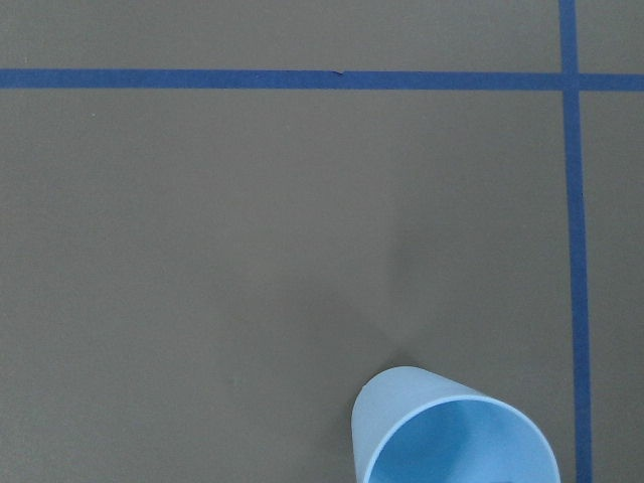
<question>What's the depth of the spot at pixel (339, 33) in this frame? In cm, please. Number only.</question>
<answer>25</answer>
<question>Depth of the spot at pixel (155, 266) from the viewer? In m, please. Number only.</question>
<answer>0.24</answer>
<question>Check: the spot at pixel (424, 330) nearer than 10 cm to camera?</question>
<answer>no</answer>
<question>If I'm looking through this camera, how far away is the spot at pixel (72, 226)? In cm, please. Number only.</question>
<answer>24</answer>
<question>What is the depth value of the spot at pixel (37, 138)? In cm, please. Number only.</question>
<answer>24</answer>
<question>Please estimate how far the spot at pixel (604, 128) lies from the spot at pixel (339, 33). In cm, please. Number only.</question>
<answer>16</answer>
